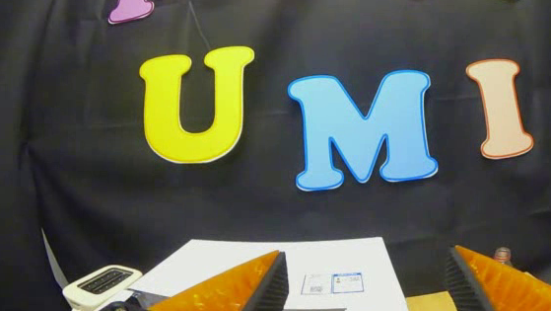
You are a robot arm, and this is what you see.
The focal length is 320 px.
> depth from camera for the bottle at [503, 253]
around 450mm
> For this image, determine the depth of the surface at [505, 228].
around 646mm
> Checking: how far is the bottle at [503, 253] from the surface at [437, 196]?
around 267mm
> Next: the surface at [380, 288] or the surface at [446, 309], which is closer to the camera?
the surface at [380, 288]
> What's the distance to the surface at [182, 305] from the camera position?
around 103mm
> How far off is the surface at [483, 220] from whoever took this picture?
around 664mm
